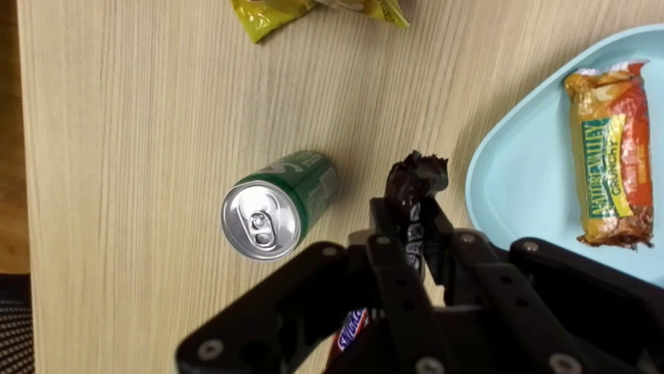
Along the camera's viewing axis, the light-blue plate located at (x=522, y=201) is 0.293 metres out.
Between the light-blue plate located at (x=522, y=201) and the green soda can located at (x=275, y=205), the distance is 0.191 metres.
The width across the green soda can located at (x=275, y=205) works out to 0.052 metres.
